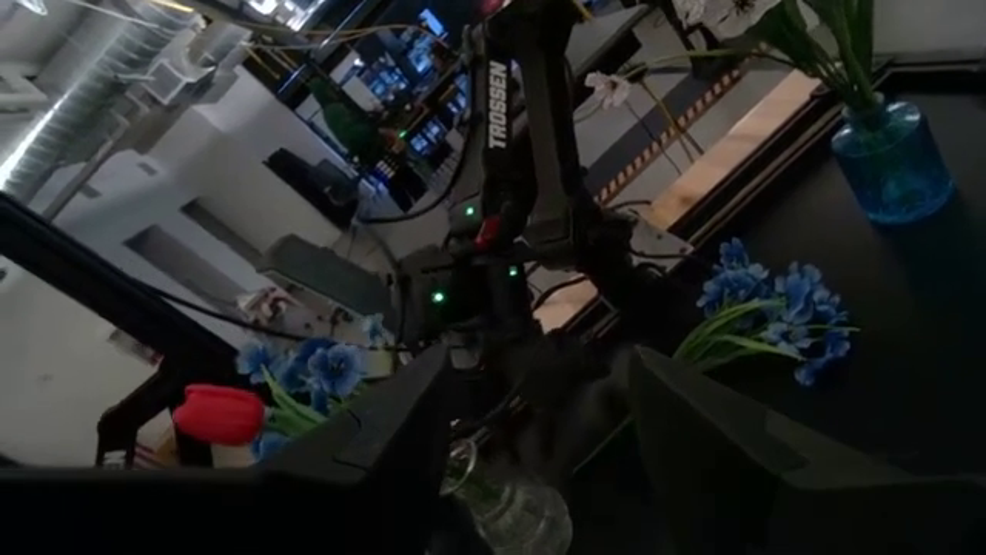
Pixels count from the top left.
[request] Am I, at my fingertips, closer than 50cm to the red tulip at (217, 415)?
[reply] Yep.
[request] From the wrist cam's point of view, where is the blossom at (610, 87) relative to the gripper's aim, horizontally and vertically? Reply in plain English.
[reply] Needs 6.5cm to the right and 5.9cm up to point at the blossom at (610, 87).
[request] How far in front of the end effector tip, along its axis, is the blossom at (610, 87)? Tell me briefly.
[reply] Close to 26.4cm.
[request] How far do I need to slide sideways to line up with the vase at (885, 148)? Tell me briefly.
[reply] Just about 29.5cm to the right.
